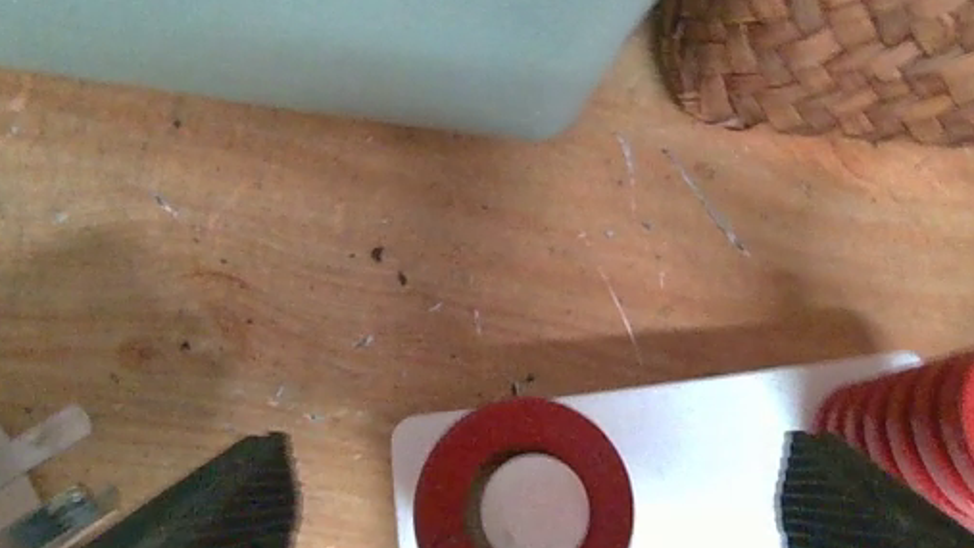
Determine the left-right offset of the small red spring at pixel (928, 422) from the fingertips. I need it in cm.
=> 6.3 centimetres to the right
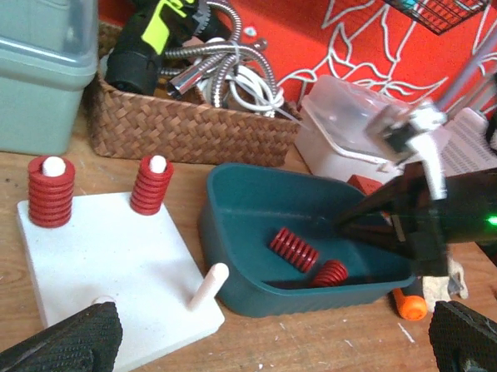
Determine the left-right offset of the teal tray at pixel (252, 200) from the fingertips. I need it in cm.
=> 2.8 centimetres to the left
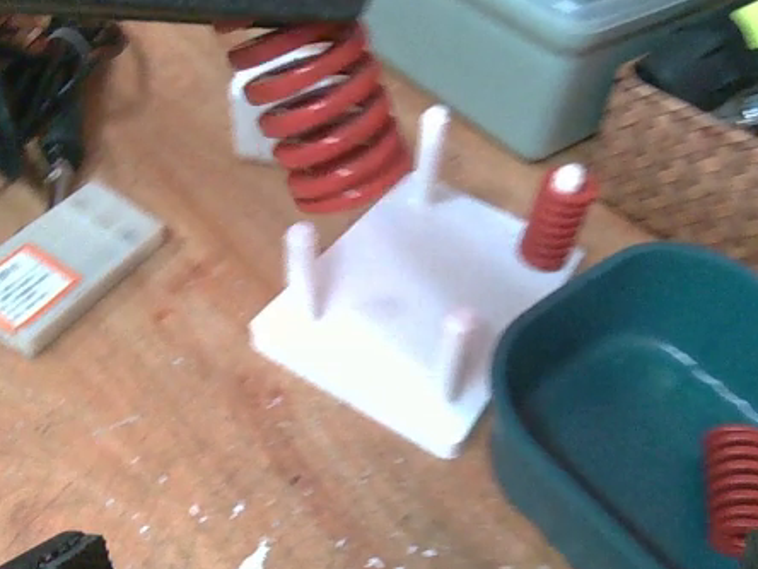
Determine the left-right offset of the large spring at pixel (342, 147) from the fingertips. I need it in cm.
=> 1.8 centimetres to the left
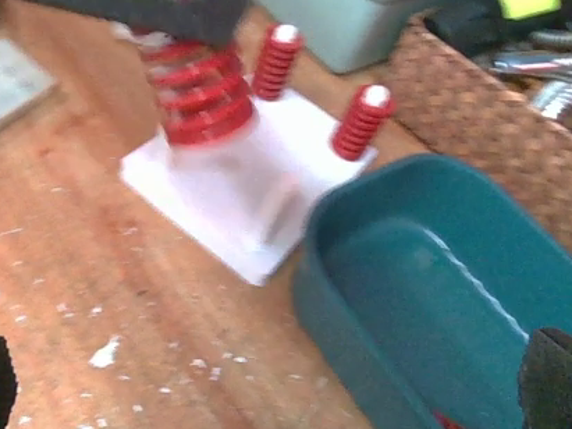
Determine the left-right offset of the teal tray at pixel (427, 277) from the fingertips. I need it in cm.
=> 10.9 centimetres to the right
